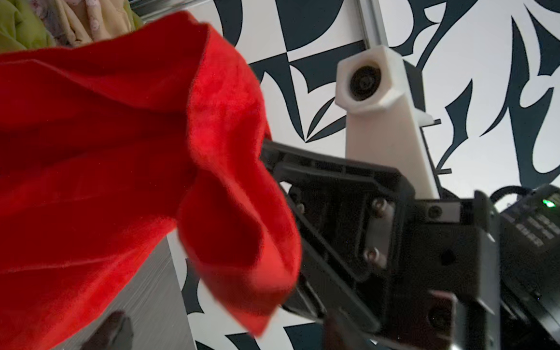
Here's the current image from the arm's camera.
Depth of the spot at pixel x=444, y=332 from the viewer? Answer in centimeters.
12.3

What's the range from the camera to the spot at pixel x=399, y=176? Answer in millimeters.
146

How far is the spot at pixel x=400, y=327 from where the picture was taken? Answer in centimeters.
13.1

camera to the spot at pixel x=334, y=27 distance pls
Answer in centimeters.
60.3

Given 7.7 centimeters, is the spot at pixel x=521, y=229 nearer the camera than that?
No.

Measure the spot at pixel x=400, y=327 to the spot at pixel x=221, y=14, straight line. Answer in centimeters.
59.6

